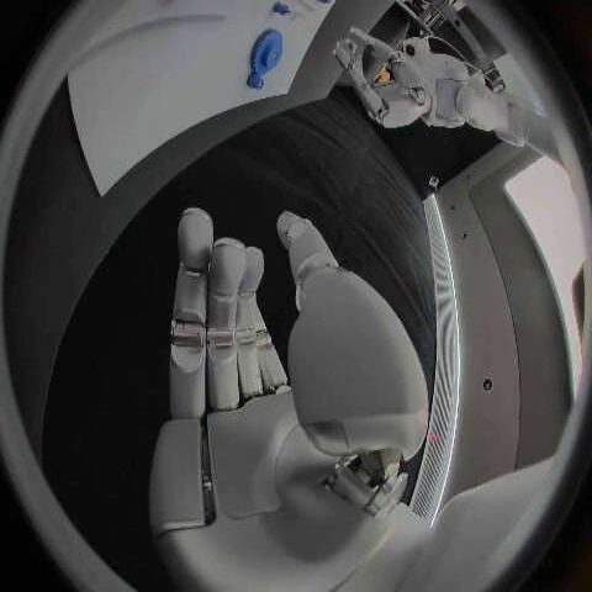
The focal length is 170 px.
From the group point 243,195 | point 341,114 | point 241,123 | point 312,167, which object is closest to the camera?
point 241,123

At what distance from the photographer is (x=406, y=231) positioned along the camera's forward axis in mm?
1552

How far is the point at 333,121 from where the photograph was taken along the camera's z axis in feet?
4.249

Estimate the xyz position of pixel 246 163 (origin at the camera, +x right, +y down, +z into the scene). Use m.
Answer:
(-0.234, -0.555, 0.748)

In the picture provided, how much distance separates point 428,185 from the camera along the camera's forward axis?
2183mm

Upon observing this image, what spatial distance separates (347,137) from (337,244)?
113.9cm

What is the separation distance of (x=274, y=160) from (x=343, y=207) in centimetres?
52.5

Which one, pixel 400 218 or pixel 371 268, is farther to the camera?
pixel 400 218

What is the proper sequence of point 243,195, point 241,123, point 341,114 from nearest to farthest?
point 241,123 < point 243,195 < point 341,114

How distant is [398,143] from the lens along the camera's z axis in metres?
1.929

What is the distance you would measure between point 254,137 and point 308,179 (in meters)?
0.394

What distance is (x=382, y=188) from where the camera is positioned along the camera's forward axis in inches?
57.41

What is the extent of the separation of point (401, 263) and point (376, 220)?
415mm

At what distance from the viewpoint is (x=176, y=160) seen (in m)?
0.175

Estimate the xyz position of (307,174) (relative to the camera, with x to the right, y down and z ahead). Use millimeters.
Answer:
(106, -622, 955)

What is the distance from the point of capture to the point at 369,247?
1.122m

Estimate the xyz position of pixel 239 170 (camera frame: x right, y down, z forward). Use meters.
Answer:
(-0.255, -0.503, 0.723)

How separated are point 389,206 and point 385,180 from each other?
1.111 feet

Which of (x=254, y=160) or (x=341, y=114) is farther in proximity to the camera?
(x=341, y=114)

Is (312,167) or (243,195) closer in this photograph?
(243,195)

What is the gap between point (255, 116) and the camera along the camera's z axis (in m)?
0.269

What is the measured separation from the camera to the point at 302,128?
1.039 meters

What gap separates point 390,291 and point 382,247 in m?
0.297
